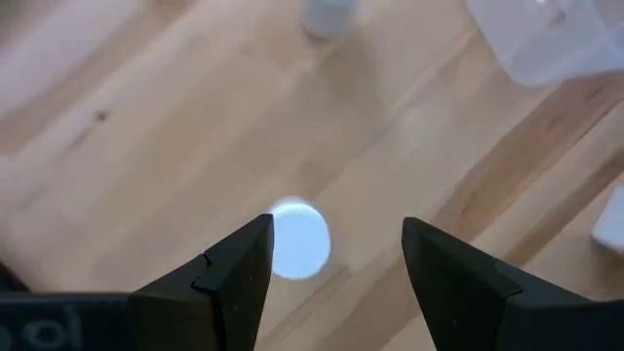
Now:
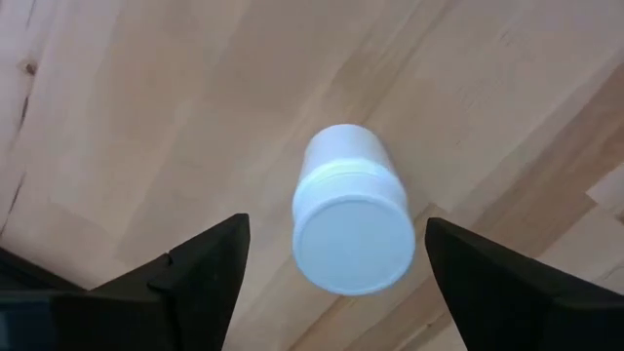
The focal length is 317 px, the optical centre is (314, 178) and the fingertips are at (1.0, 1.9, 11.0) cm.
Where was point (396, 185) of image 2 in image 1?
[326, 231]
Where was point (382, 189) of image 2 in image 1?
[320, 219]
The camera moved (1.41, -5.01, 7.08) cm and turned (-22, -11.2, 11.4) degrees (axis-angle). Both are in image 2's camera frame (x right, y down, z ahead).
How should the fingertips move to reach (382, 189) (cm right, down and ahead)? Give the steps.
In image 1: (320, 219)
Lens distortion: small
With the camera's turn undone = (320, 219) rotated by (22, 11.2, -11.4) degrees = (380, 86)
Disparity in y = 86 - 189 = -103 px
Pixels from centre = 86 - 178 = -92 px
Depth = (focal length · move down - pixels from centre · move ahead) / disparity = (317 · (-5.01) - (-92) · 7.08) / (-103) = (-1588.17 - (-651.36)) / (-103) = -936.81 / (-103) = 9.1 cm
Right of the camera = (x - centre x) · depth / focal length = (382 - 314) · 9.1 / 317 = 2.0 cm
Down from the camera = (y - centre y) · depth / focal length = (189 - 178) · 9.1 / 317 = 0.3 cm
Offset = (right, down, depth) - fingertips = (2.0, 0.3, 9.1) - (1.0, 1.9, 11.0) = (1.0, -1.6, -1.9) cm
Is that point where the fingertips would close? no
